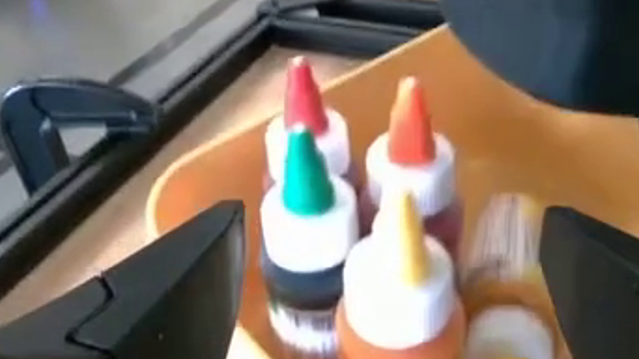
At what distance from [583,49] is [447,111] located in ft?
0.676

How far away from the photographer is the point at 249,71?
1.418ft

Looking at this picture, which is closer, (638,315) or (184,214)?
(638,315)

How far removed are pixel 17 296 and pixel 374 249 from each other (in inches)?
8.19

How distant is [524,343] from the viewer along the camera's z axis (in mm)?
188

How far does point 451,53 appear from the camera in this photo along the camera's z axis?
295 mm

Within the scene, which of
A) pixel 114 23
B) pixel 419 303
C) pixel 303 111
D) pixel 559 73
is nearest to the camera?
pixel 559 73

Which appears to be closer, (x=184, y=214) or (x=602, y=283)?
(x=602, y=283)

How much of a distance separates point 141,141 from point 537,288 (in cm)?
23.3

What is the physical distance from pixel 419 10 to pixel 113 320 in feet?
1.365

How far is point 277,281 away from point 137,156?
0.202m

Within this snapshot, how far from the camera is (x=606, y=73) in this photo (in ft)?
0.357

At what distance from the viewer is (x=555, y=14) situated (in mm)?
109

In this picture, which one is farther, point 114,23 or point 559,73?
point 114,23

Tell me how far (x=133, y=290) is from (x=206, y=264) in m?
0.014

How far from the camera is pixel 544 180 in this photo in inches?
11.91

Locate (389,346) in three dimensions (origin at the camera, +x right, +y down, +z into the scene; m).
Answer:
(0.017, 0.041, 0.151)

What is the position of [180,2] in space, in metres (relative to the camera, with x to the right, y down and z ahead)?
(-0.630, -0.805, 2.730)

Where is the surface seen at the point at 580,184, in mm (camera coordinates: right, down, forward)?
(128, 2, 291)

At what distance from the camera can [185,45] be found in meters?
2.394

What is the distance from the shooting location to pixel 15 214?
1.027ft

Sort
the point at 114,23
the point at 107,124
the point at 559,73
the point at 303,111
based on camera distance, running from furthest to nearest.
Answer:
the point at 114,23 → the point at 107,124 → the point at 303,111 → the point at 559,73

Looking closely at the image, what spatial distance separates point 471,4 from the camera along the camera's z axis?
5.54 inches
